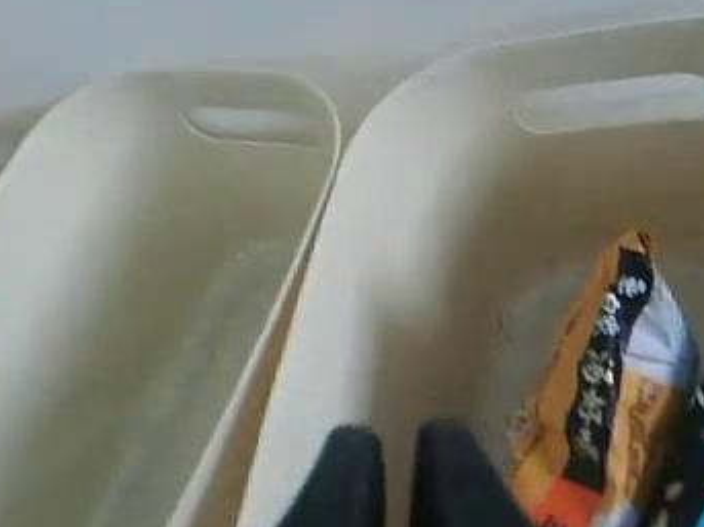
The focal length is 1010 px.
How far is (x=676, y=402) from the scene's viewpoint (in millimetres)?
291

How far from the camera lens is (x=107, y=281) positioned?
0.508m

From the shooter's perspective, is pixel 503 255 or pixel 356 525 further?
pixel 503 255

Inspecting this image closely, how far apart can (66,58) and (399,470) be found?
1.385ft

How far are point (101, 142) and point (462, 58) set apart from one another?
19.6 cm

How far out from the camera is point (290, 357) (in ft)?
1.119

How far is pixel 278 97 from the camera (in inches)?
17.17

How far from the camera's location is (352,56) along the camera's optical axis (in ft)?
1.426

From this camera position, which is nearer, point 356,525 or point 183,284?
point 356,525

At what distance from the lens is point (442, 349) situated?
425mm

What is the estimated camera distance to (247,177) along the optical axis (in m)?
0.501

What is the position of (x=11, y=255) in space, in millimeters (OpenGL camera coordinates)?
(-153, 4, -465)

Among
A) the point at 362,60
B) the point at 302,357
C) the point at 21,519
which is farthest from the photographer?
the point at 21,519

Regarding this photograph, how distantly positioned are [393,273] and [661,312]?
0.409ft

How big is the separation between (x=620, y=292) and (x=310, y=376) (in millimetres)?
113

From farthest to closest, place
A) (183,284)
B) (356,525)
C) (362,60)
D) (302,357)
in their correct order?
(183,284) > (362,60) > (302,357) > (356,525)

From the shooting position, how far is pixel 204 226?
53.4 cm

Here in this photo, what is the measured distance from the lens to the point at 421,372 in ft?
1.343

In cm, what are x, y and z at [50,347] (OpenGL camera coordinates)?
(-14.1, -3.9, -48.6)

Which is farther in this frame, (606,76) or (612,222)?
(612,222)

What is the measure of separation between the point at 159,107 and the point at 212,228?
0.266 ft

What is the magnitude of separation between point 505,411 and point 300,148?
150mm

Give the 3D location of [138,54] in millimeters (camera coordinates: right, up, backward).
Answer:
(-98, 97, -471)
